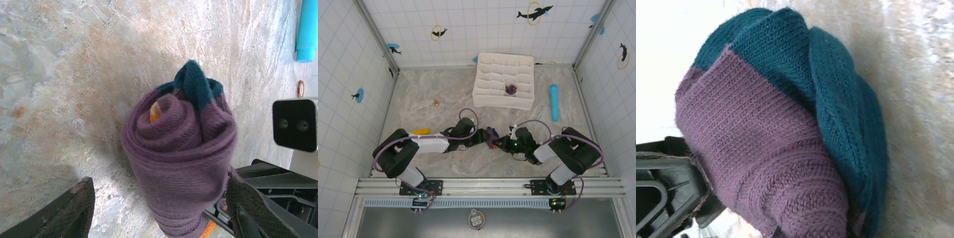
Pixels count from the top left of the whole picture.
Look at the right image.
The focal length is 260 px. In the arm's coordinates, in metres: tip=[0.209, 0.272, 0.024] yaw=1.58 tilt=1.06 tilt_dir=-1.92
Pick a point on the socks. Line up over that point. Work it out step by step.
Socks: pixel (774, 153)
Spot straight below the gripper: (814, 226)
Offset right in the picture ≈ -0.001 m
Offset up in the picture ≈ 0.030 m
Picture right, in the arm's axes = (cos(yaw), sin(yaw)) = (cos(1.58), sin(1.58)) = (-0.009, 1.000)
Picture up, in the arm's axes = (-sin(yaw), cos(yaw)) = (-1.000, -0.009)
Move = offset right * picture right + offset up * picture up = -0.001 * (-0.009, 1.000) + 0.030 * (-1.000, -0.009) = (-0.030, -0.001) m
New position = tip + move = (0.209, 0.272) + (-0.030, -0.001) = (0.179, 0.271) m
Distance to move = sqrt((-0.030)^2 + (-0.001)^2) = 0.030 m
Already lined up (within 0.02 m)? 0.030 >= 0.02, so no
